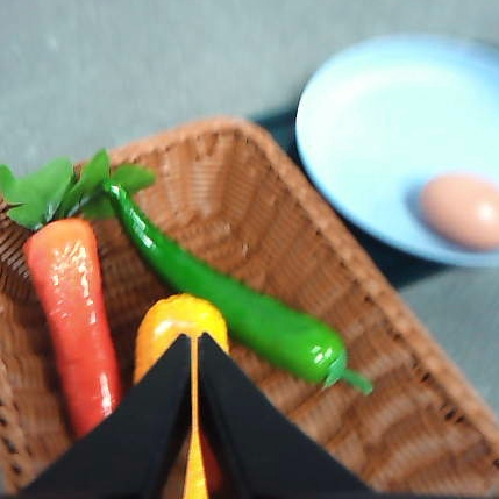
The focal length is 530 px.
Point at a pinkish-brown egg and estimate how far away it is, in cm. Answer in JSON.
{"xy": [467, 208], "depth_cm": 33.5}
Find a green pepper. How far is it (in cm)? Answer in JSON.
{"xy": [298, 342], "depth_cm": 27.1}
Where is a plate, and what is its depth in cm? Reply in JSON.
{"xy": [401, 109], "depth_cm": 43.0}
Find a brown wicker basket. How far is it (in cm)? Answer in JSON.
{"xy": [230, 197], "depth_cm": 34.9}
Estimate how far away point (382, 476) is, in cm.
26.9
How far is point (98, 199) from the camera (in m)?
0.306
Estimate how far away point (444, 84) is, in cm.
44.0
